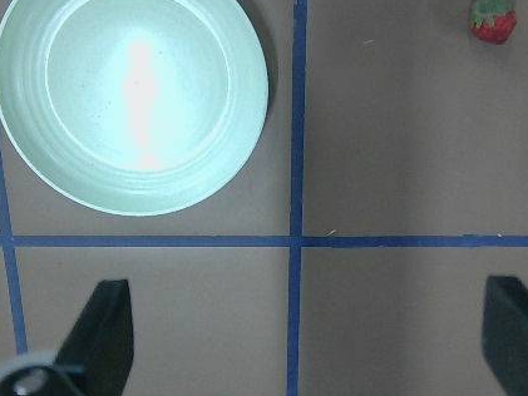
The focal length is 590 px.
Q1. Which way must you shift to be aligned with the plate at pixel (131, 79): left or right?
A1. left

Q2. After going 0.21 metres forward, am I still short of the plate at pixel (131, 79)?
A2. Yes.

